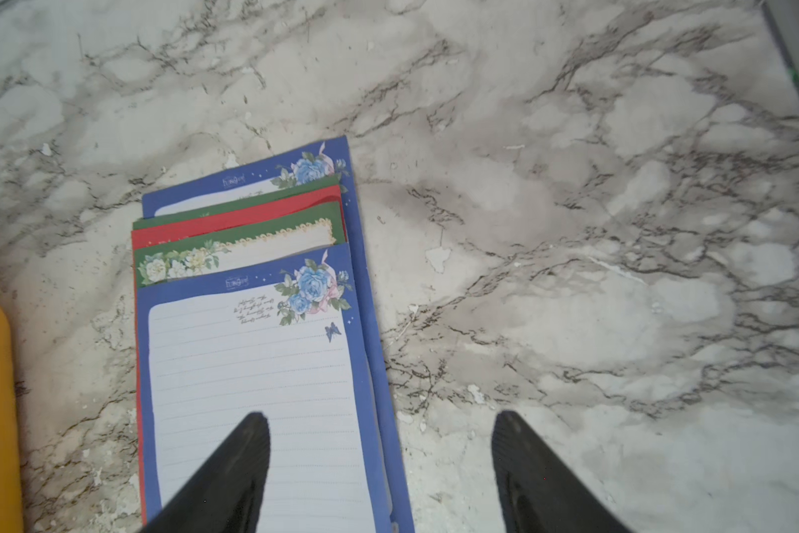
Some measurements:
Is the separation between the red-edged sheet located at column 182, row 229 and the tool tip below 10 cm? no
